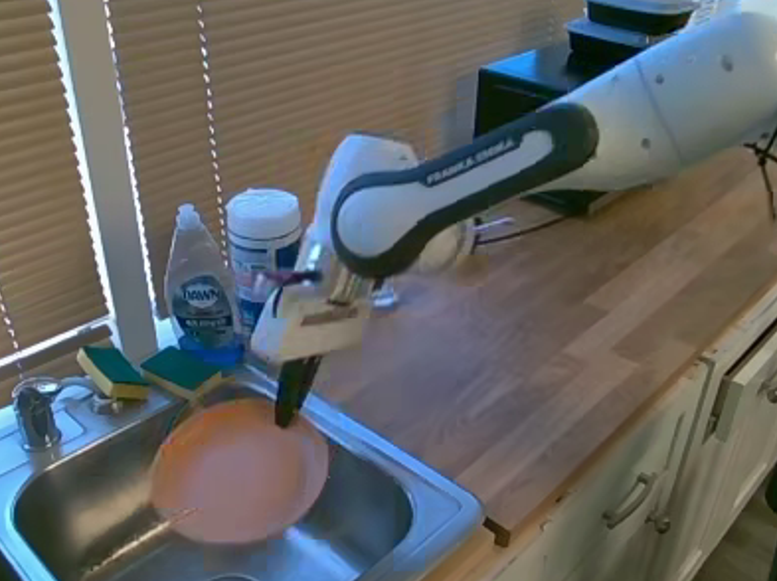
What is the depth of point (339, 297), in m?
0.880
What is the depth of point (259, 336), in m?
0.836
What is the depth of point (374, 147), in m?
0.833
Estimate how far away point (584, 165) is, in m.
0.682
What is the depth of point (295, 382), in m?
0.916
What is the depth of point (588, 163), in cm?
68.1
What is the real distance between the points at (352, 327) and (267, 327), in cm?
16.1
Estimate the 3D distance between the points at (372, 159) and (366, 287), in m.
0.145
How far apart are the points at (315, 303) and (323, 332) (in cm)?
5.7
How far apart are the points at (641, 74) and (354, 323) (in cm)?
43.4
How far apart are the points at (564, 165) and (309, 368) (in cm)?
38.9
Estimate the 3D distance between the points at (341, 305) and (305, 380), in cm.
9.8
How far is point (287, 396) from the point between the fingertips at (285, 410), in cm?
2.4
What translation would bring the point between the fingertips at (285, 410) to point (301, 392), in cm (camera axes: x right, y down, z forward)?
1.9, -2.3, -1.1
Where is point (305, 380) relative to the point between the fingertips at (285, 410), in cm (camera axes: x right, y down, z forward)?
2.4, -3.7, -1.5
